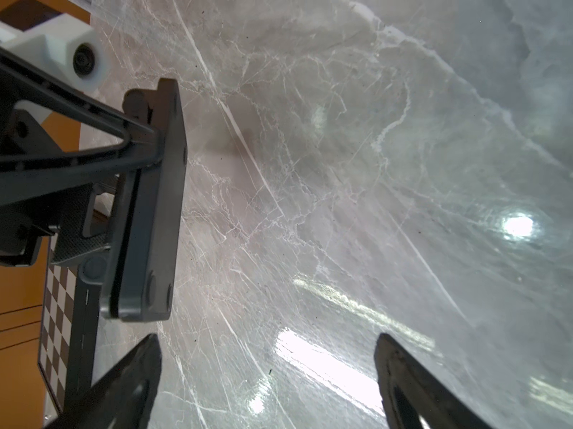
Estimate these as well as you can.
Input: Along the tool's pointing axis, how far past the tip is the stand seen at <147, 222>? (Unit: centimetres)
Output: 2.3
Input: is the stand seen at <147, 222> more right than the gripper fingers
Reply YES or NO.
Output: NO.
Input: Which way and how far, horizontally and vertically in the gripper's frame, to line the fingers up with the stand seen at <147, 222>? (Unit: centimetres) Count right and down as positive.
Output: (-5.0, -4.0)
